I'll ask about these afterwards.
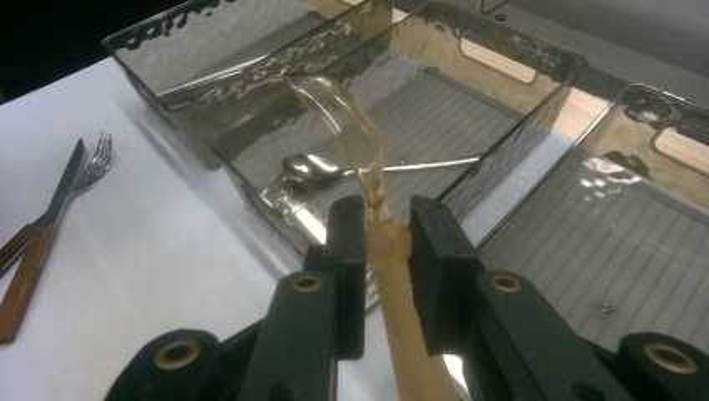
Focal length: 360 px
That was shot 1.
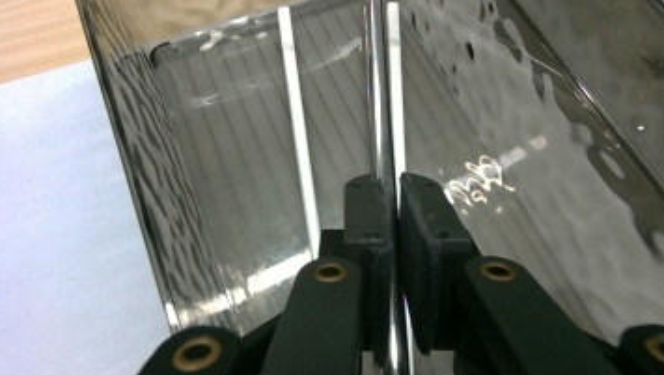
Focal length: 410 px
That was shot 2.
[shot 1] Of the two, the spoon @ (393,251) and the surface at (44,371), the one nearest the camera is the spoon @ (393,251).
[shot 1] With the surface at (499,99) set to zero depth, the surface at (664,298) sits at -12 cm.
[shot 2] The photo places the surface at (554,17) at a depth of 20 cm.
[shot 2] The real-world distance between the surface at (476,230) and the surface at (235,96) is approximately 14 cm.
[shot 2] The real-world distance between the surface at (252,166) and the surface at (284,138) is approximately 2 cm.
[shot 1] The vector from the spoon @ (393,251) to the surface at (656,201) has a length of 31 cm.
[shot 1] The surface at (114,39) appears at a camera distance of 35 cm.
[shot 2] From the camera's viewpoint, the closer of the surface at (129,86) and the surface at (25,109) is the surface at (129,86).
